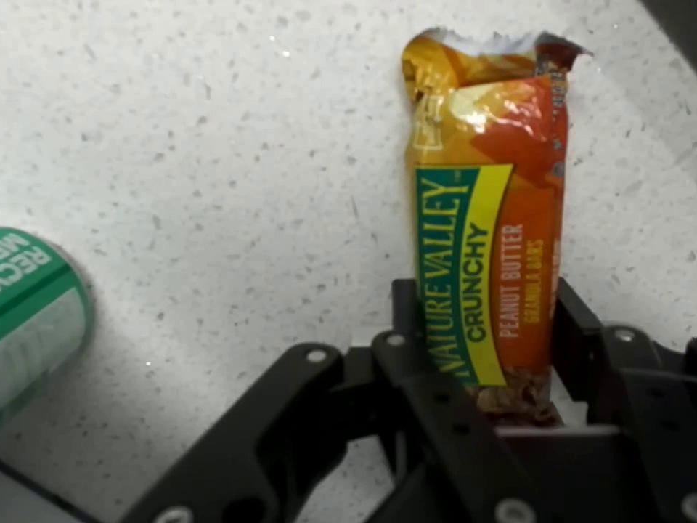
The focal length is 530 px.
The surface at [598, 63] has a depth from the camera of 14.1 centimeters.
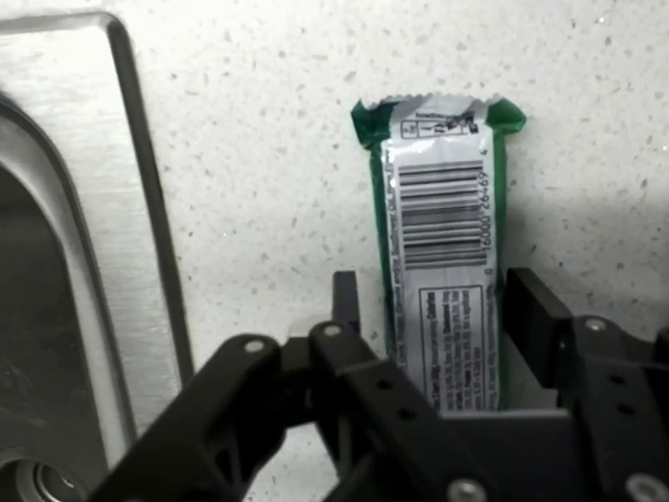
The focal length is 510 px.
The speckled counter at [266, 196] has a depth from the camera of 18.5 centimeters.
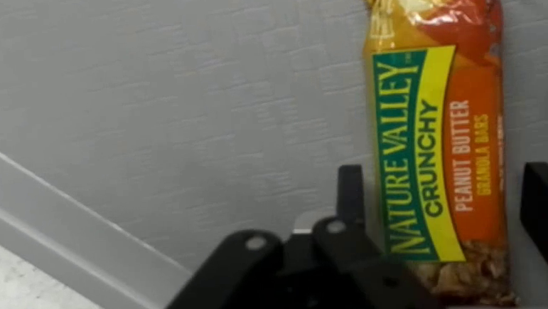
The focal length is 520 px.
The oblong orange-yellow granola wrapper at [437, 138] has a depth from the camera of 14.9 centimeters.
